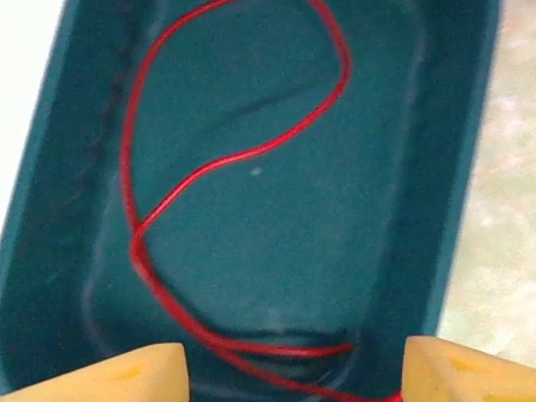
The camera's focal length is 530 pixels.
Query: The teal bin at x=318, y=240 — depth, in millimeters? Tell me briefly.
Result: 256 mm or so.
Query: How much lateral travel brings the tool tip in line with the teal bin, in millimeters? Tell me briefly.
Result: For the teal bin: 14 mm right.
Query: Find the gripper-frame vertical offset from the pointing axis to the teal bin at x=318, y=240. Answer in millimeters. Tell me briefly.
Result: Go 71 mm down.
